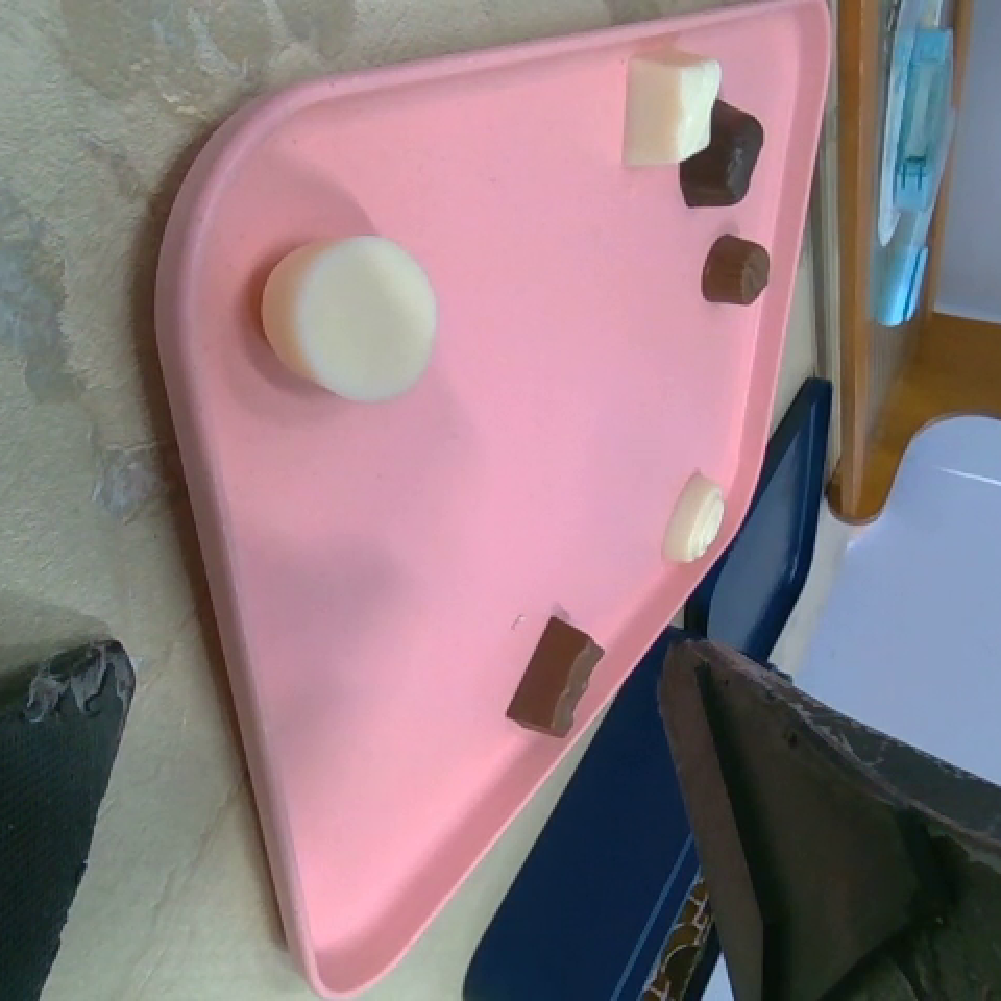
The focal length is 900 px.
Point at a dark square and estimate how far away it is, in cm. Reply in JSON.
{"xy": [555, 676], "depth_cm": 28.6}
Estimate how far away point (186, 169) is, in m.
0.13
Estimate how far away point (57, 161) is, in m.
0.12
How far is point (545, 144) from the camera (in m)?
0.21
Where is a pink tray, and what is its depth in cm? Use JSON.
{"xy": [476, 480], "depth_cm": 22.9}
